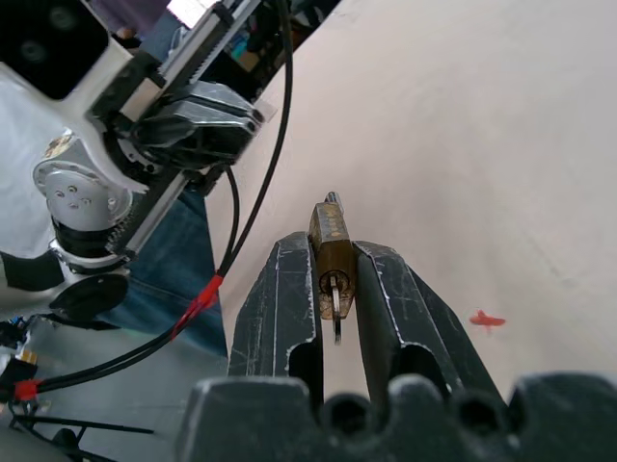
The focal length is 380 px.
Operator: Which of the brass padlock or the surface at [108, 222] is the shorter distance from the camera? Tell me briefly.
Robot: That would be the brass padlock.
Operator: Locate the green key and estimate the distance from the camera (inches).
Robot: I can't tell, because I don't see any green key.
